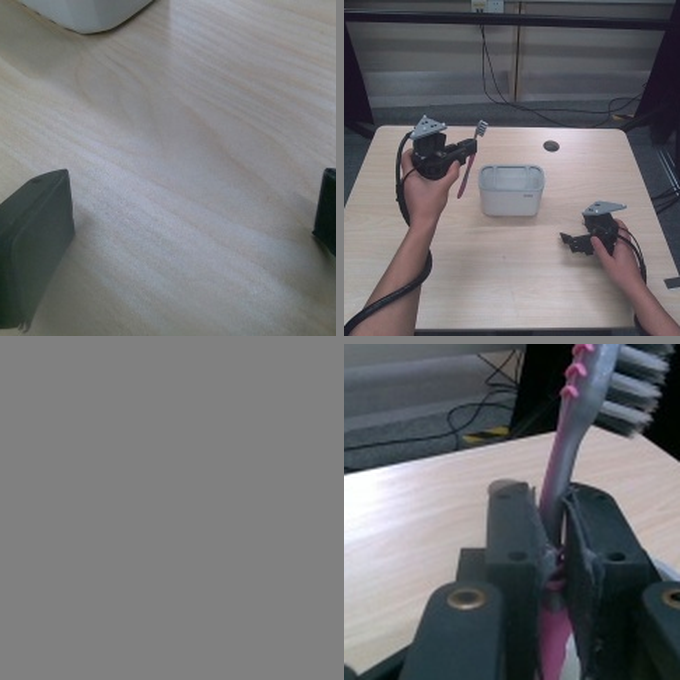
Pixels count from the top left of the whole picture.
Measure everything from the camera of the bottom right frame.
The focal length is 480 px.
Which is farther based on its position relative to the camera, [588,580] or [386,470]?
[386,470]

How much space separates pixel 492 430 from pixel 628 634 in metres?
1.886

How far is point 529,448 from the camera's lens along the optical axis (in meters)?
0.564

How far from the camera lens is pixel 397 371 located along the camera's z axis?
1.895 meters

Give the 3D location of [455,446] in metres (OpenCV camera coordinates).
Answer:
(-0.217, -0.251, 1.795)

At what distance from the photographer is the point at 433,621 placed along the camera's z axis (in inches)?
2.61

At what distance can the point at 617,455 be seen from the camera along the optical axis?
0.592m

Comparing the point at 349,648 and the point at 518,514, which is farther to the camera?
the point at 349,648

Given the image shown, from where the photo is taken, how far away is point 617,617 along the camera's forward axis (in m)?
0.079

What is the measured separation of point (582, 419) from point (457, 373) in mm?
2076

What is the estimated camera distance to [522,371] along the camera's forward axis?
1.584 metres

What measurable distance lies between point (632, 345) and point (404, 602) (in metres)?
0.303

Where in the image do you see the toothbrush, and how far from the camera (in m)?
[586, 404], 0.094 m

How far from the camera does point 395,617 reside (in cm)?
34.8

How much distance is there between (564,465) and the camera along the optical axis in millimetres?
101

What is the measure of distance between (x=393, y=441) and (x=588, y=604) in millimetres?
1739

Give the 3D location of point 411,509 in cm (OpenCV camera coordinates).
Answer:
(-9.4, -0.2, 44.0)

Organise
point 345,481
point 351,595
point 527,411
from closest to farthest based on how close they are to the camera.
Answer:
1. point 351,595
2. point 345,481
3. point 527,411
